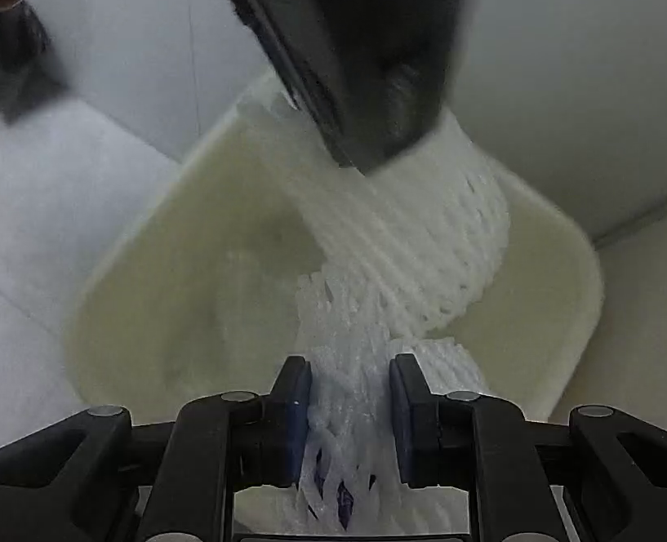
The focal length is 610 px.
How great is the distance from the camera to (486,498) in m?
0.07

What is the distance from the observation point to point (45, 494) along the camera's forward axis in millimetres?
67

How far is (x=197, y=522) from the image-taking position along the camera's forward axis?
67 millimetres

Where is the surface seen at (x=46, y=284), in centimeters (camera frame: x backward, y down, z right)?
(-64.6, 2.0, -32.8)

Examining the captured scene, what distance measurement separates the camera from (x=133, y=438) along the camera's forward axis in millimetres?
89

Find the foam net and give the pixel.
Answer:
(418, 232)

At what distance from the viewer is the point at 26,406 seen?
2.045 feet

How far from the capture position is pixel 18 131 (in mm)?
665

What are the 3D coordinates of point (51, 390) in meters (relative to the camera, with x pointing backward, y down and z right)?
(-0.632, 0.139, -0.317)

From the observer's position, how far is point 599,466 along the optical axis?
7.5 cm

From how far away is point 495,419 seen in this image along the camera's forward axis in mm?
93

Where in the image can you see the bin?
(573,313)
